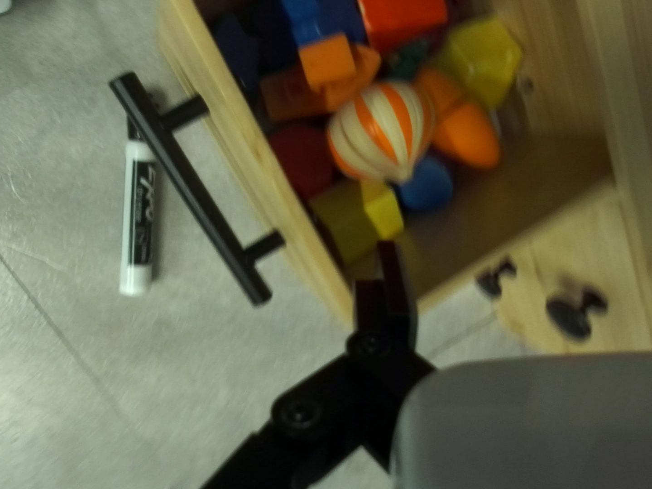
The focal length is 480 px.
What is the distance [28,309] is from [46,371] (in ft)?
0.142

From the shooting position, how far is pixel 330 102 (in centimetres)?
23.5

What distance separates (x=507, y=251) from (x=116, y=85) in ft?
0.608

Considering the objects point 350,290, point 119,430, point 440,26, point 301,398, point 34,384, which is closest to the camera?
point 301,398

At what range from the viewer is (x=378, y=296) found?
132 mm

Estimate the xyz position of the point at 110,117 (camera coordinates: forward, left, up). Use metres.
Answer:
(0.285, 0.126, 0.074)

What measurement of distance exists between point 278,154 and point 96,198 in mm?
120

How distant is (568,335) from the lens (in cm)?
28.5

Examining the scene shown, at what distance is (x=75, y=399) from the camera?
1.043 feet

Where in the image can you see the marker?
(139, 210)

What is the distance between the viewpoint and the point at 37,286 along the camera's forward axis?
29.4 cm

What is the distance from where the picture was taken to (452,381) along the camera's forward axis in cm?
7.8

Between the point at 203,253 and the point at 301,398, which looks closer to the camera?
the point at 301,398

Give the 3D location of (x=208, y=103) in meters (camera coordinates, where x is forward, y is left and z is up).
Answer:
(0.213, 0.052, 0.062)

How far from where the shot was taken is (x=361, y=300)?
131mm

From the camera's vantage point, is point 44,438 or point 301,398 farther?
point 44,438

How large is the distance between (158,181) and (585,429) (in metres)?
0.279

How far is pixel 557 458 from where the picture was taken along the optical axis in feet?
0.211

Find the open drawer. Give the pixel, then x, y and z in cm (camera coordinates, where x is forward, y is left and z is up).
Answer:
[259, 168], at (17.5, 2.4, 2.7)
